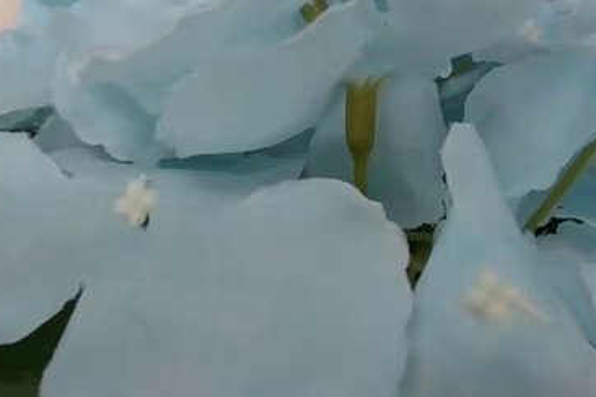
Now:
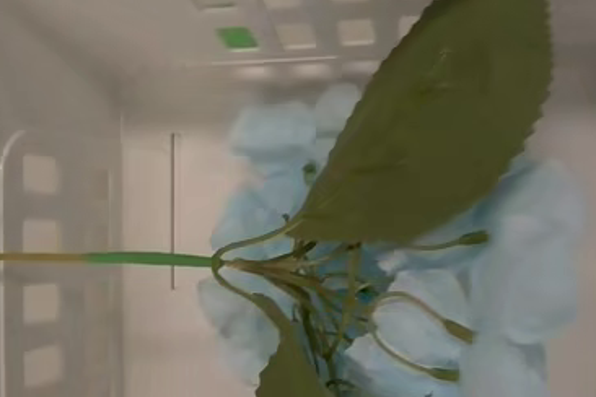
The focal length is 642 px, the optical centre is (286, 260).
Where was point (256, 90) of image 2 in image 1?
out of view
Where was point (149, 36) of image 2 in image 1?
out of view
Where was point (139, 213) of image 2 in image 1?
out of view
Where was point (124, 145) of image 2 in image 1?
out of view
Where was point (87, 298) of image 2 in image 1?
out of view
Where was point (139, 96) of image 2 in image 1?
out of view
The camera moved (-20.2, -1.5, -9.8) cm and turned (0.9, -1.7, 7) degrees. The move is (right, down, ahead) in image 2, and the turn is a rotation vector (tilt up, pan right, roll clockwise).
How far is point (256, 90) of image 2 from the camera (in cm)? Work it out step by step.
Same point in image 1: out of view, so can't triangulate
Estimated depth ≈ 30.2 cm
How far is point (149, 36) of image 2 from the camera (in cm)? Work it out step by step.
Same point in image 1: out of view, so can't triangulate
Estimated depth ≈ 26.6 cm
